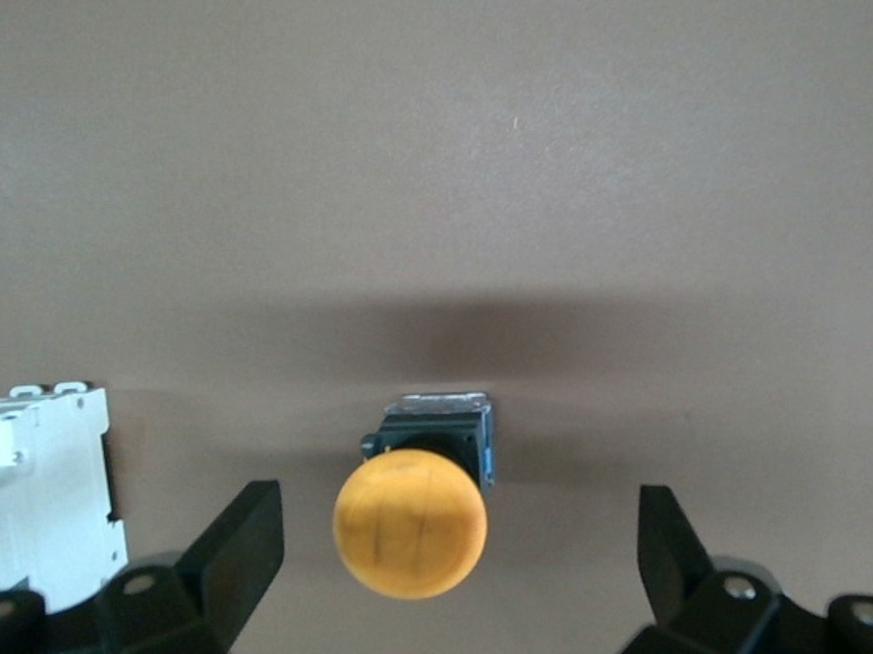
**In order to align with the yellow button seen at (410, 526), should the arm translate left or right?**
Left.

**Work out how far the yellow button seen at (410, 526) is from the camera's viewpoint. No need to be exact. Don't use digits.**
Fifteen centimetres.

